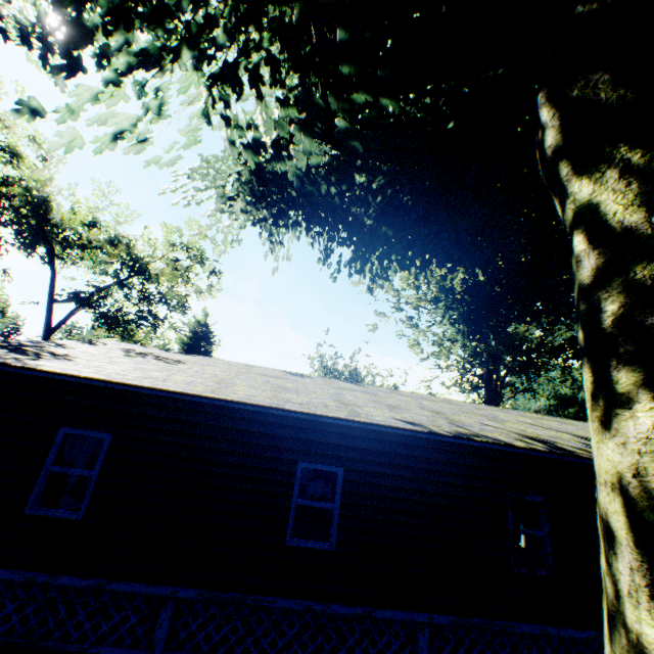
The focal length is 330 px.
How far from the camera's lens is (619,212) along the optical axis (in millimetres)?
2584

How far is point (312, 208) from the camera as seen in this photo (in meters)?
10.9

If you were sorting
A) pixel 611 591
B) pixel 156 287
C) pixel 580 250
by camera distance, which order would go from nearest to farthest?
pixel 611 591 → pixel 580 250 → pixel 156 287

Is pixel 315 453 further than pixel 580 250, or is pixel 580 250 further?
pixel 315 453

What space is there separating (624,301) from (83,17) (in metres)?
6.62

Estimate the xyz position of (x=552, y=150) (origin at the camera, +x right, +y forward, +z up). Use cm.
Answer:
(239, 347, 187)

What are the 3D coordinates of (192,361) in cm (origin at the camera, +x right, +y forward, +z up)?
(-448, 1089, -114)

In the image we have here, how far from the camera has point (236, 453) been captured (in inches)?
282

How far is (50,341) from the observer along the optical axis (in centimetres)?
943

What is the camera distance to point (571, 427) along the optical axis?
11.7 meters

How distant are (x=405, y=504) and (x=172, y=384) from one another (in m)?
5.68

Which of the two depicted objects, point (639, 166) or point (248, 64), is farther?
point (248, 64)

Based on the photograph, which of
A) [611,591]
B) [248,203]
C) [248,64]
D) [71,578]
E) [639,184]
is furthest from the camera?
[248,203]

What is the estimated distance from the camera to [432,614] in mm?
6641

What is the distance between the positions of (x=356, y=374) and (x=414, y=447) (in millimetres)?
42165

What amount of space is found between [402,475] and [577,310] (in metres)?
5.84

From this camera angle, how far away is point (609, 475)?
229 centimetres

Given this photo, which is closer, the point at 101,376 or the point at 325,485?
the point at 101,376

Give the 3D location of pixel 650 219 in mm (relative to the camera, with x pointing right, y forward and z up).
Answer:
(2393, 2420, 798)

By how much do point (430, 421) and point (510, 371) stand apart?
18.5m

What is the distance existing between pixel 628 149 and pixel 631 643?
11.4 ft

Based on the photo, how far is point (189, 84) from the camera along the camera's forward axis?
20.8 ft

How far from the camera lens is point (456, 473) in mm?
7746
